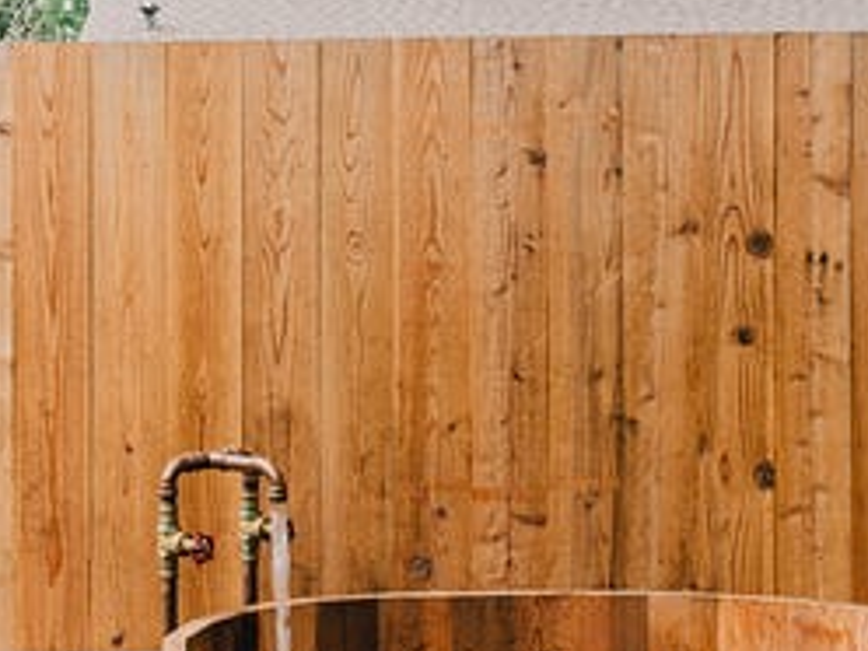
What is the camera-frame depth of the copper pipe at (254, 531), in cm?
294.3
